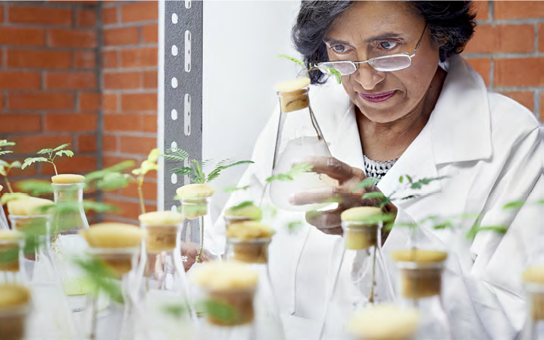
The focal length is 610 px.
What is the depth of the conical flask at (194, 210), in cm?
78.9
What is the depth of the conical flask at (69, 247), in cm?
75.9
